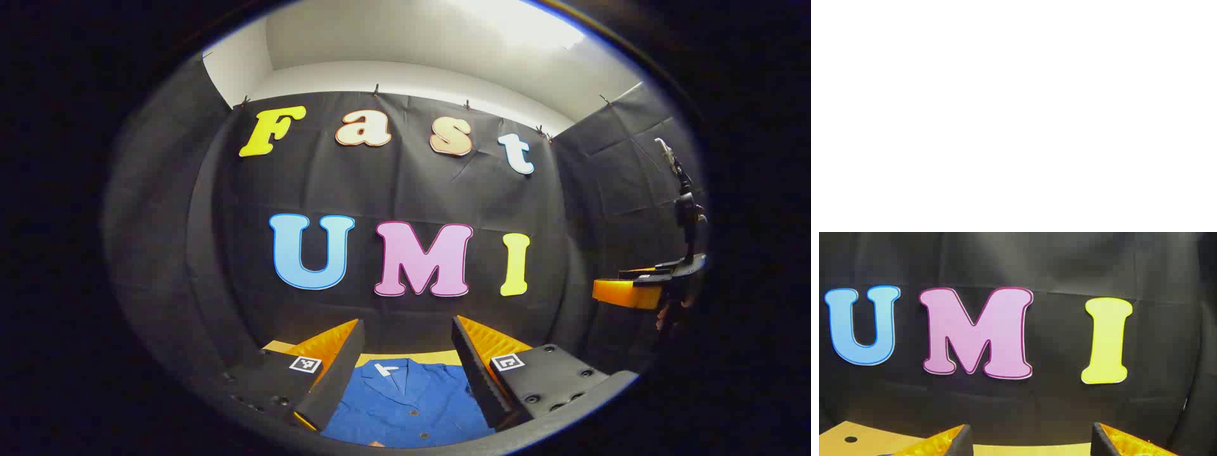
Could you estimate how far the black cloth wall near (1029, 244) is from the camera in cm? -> 70.1
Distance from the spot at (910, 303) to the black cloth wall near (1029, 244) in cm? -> 44.7
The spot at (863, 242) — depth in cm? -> 67.3
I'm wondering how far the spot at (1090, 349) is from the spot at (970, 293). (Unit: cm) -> 43.4
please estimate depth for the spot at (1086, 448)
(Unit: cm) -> 80.5
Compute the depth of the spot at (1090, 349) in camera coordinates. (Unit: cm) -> 74.7
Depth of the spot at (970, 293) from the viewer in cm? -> 72.0
